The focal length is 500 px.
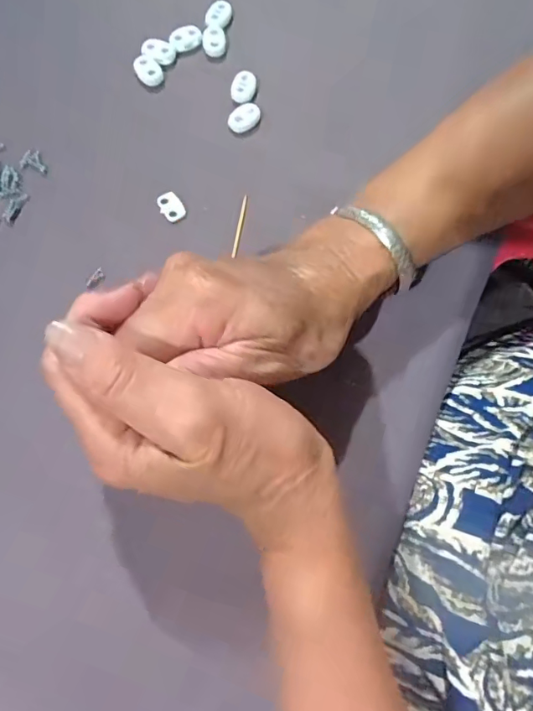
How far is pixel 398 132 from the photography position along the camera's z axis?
1163 mm

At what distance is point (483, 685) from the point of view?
0.224 metres

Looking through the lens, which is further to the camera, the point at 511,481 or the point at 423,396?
the point at 423,396

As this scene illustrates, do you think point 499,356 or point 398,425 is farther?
point 499,356

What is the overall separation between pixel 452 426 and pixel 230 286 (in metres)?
0.160

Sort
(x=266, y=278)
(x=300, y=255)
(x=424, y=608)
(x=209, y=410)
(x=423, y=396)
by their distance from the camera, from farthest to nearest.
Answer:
(x=423, y=396) → (x=424, y=608) → (x=300, y=255) → (x=266, y=278) → (x=209, y=410)

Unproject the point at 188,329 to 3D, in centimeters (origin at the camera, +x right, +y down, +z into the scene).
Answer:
(-2.9, -1.0, 18.6)

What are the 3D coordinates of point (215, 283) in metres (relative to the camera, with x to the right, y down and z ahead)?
(-0.019, -0.027, 0.189)

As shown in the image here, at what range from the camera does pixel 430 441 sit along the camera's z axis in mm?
279

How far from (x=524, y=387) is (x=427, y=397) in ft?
0.162

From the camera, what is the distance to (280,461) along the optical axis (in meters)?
0.174

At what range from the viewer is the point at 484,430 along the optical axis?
10.37 inches

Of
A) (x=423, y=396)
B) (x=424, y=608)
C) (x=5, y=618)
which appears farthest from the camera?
(x=5, y=618)

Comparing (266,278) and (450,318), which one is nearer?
(266,278)

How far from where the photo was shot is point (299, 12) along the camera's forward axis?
88.4 cm

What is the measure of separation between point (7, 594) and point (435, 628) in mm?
520

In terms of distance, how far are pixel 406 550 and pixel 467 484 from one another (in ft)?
0.158

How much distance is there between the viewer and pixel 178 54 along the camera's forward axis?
1.082 feet

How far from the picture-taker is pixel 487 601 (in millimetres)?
226

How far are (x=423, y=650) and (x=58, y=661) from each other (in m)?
0.454

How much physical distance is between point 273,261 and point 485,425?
0.146m

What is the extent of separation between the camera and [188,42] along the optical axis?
1.078 feet

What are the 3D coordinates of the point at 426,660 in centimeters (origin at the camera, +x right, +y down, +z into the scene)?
(8.0, 15.3, 24.8)
